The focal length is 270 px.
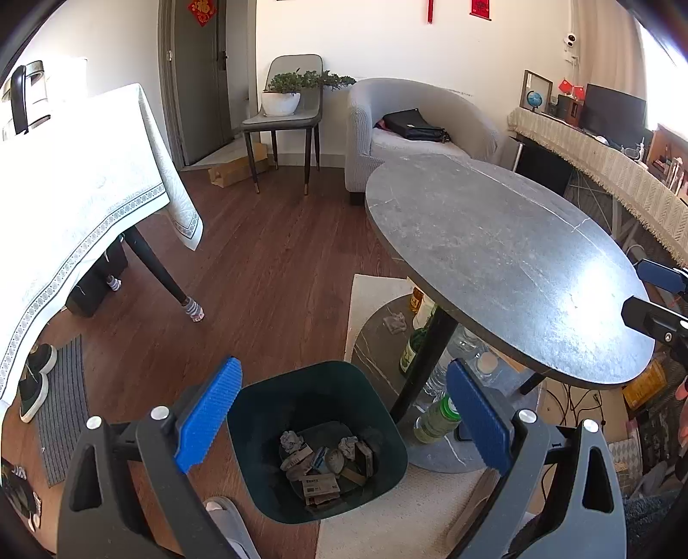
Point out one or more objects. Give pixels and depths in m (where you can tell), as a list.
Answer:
- sideboard (601, 167)
- grey armchair (413, 129): 1.111 m
- plant (287, 82): 1.012 m
- dark green trash bin (377, 434): 0.400 m
- crumpled paper (395, 322): 0.645 m
- white cloth (81, 193)

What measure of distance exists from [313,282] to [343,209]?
1.750 ft

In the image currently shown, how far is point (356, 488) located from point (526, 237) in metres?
0.570

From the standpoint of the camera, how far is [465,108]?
1.037 metres

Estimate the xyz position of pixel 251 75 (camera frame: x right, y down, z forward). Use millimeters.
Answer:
(-610, -1416, 1289)

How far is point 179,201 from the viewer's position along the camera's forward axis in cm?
49.9

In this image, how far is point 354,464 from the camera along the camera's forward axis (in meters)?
0.492

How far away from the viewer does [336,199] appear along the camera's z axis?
4.509ft

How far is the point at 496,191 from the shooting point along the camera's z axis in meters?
0.343

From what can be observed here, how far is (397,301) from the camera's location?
0.694 metres

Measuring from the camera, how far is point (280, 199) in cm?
137.6

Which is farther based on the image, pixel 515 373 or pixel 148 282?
pixel 148 282

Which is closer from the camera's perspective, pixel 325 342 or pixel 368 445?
pixel 368 445

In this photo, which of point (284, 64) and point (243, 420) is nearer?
point (243, 420)

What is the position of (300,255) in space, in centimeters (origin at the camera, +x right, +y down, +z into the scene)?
(-16.3, -11.7, 103.1)

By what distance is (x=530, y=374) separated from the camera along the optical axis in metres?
0.516

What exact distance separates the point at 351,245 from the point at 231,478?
0.931 meters

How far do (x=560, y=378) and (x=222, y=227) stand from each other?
133.1 centimetres
